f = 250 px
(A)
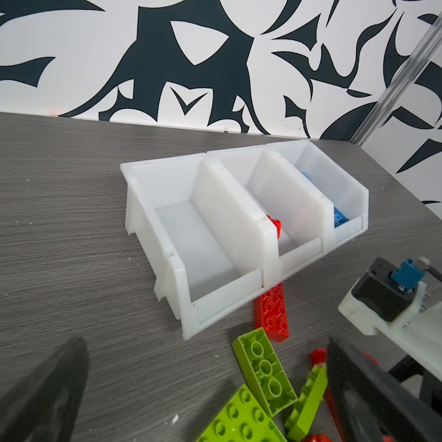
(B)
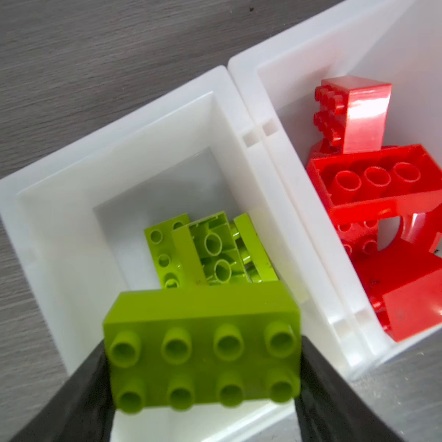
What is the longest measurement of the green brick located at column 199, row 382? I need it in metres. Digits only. 0.058
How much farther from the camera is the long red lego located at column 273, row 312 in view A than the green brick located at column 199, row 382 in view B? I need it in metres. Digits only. 0.205
